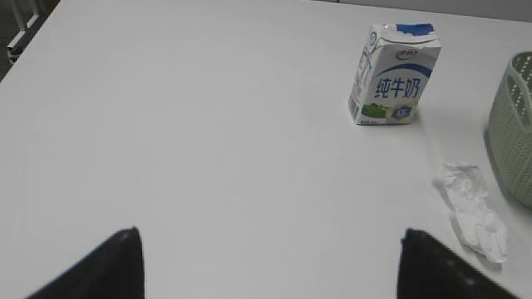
Want the carton @ (401, 54) farther from the image centre? Push it from which side, left or right?
Left
Would turning the camera to the right make the carton @ (401, 54) drift toward the edge of the frame?
No
